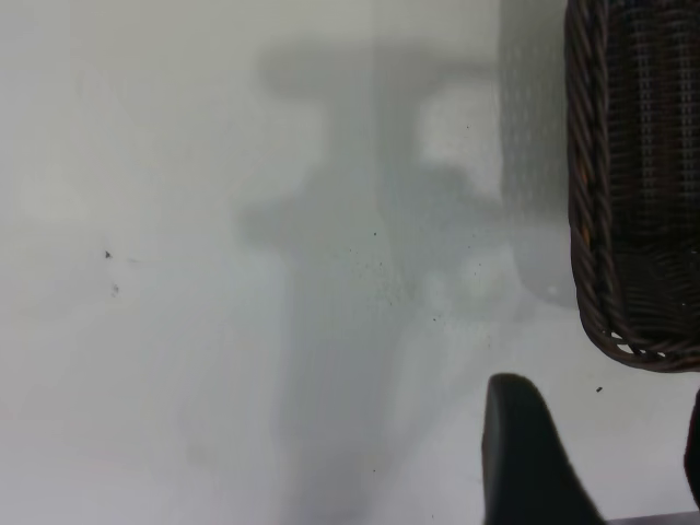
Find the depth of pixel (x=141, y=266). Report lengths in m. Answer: 0.388m
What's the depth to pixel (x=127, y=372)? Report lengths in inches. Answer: 15.8in
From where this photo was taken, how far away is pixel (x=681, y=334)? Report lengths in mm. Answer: 296mm
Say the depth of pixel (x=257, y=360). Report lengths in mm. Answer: 400mm
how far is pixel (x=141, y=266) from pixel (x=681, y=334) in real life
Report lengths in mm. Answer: 284mm
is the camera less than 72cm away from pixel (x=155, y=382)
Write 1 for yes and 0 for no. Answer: 1
